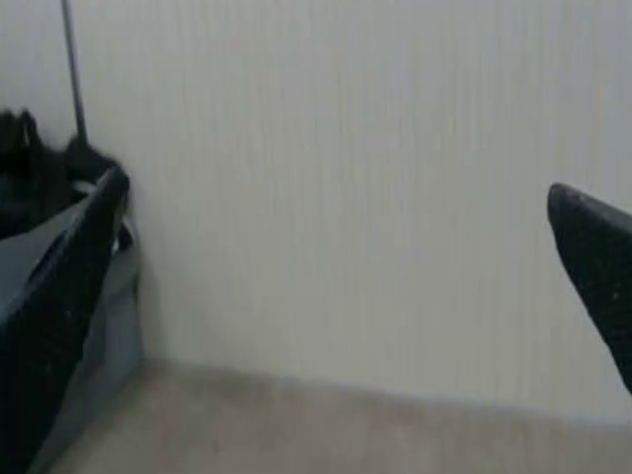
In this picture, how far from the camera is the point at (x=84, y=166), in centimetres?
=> Somewhere near 103.5 centimetres.
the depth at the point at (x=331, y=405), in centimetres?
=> 101.9 centimetres from the camera.
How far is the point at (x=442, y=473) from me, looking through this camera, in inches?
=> 33.4 inches or so.
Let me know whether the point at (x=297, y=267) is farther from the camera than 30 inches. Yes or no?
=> yes
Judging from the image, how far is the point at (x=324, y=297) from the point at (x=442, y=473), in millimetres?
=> 334 millimetres
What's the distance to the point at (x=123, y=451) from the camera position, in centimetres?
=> Roughly 94.4 centimetres from the viewpoint.
